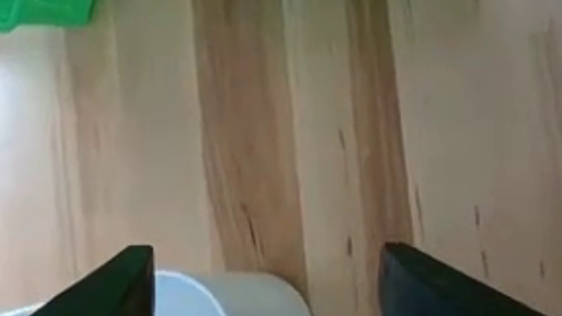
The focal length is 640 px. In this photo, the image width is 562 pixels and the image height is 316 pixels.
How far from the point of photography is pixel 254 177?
0.279 m

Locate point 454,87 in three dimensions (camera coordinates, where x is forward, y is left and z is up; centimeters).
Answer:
(24.9, -6.5, 2.7)

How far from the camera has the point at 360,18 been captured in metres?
0.265

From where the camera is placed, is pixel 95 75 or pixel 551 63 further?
pixel 95 75

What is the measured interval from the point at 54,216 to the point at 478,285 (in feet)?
0.892

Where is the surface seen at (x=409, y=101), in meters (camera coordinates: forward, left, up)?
(0.255, -0.049, 0.022)

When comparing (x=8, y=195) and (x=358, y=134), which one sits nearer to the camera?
(x=358, y=134)

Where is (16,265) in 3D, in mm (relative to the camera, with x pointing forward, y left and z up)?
(328, 142, -58)

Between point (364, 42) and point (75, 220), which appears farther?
point (75, 220)

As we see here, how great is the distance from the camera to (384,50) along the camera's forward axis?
26.0 cm

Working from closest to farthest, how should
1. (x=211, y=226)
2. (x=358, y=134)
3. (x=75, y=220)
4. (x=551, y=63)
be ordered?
(x=551, y=63)
(x=358, y=134)
(x=211, y=226)
(x=75, y=220)

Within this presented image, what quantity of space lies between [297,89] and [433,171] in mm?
66

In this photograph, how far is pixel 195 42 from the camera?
29.4cm

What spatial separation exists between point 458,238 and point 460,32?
0.078 meters

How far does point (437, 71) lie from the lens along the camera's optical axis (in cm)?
25.2

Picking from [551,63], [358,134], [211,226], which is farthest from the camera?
[211,226]

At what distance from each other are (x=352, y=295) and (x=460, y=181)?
2.43 inches

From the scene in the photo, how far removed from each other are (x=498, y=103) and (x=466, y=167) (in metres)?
0.026

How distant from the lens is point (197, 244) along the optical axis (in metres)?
0.287

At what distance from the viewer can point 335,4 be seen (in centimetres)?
26.9

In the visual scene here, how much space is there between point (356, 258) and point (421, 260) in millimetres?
161

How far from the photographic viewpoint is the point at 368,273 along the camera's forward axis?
25.7cm

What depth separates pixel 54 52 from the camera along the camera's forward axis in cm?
32.7
